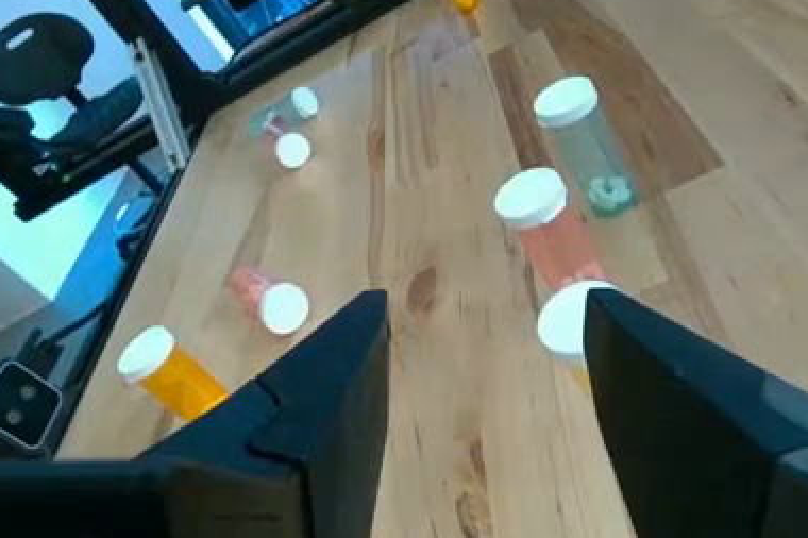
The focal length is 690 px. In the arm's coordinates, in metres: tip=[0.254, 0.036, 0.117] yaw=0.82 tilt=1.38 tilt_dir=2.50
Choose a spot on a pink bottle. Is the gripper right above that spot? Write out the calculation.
Pink bottle: at (534, 211)
Spot straight below the gripper: below the picture
Offset right in the picture ≈ -0.008 m
Offset up in the picture ≈ 0.117 m
Picture right, in the arm's axes = (cos(yaw), sin(yaw)) = (cos(0.82), sin(0.82)) = (0.682, 0.731)
Picture up, in the arm's axes = (-sin(yaw), cos(yaw)) = (-0.731, 0.682)
Move = offset right × picture right + offset up × picture up = -0.008 × (0.682, 0.731) + 0.117 × (-0.731, 0.682) = (-0.091, 0.074) m
New position = tip + move = (0.254, 0.036) + (-0.091, 0.074) = (0.163, 0.110) m
Distance to move = √((-0.091)² + 0.074²) = 0.117 m
Lined up (within 0.02 m)? 0.117 ≥ 0.02, so no
